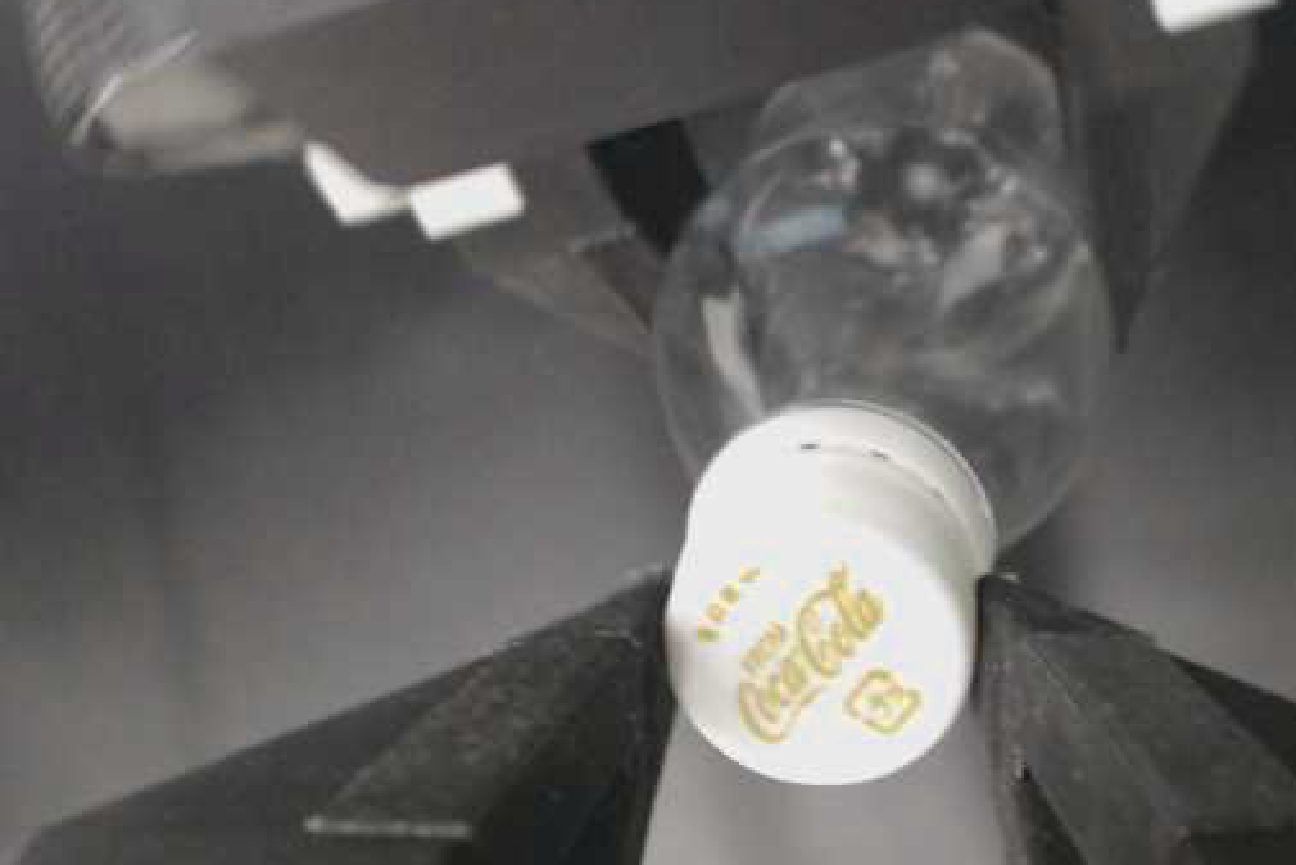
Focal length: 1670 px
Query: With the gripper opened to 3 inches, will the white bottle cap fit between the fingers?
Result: Yes
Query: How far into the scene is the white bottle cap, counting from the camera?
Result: 6.1 inches
